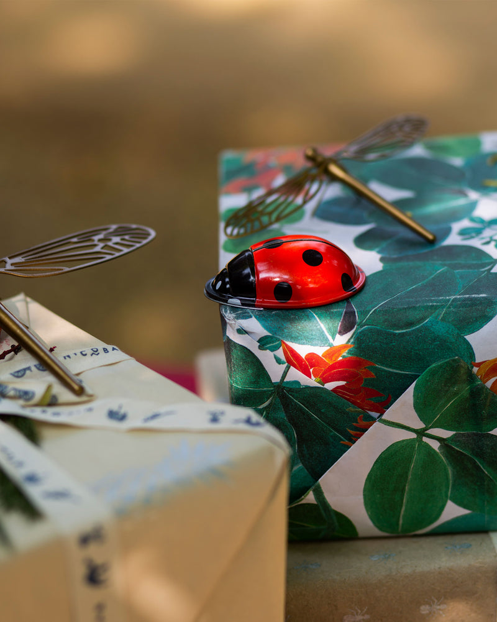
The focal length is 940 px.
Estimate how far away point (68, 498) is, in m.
0.210
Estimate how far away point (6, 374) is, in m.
0.255
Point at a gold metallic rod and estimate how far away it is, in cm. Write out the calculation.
Location: (367, 193)
Endpoints: (306, 150), (435, 240)
Span in pixels = √((435 − 306)² + (240 − 150)²) = 157 px
True span ≈ 5.8 cm
Distance = focal length × true span ÷ span in pixels = 940 × 5.8 ÷ 157 = 34.7 cm
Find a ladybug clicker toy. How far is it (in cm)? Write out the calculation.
Location: (287, 274)
Endpoints: (205, 284), (360, 268)
Span in pixels = √((360 − 205)² + (284 − 268)²) = 156 px
True span ≈ 4.6 cm
Distance = focal length × true span ÷ span in pixels = 940 × 4.6 ÷ 156 = 27.7 cm
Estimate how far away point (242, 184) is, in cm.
36.8
